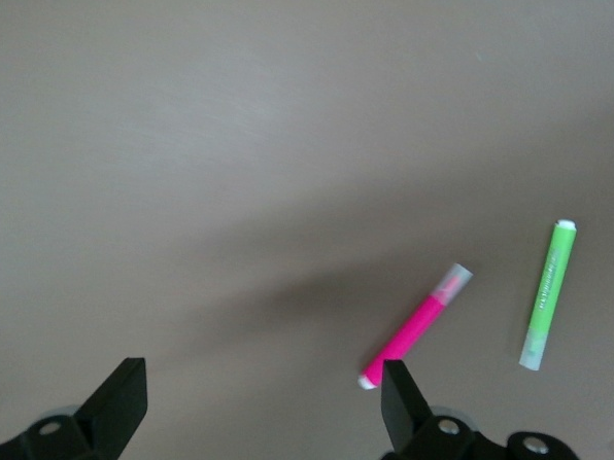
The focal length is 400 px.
Distance from the jaw tips to the pink marker along the approach axis?
[A] 8.9 cm
[B] 31.9 cm
[C] 16.8 cm
[D] 60.4 cm
Answer: C
Side offset from my fingertips to the pink marker?
[A] 11.6 cm right
[B] 11.6 cm left
Answer: A
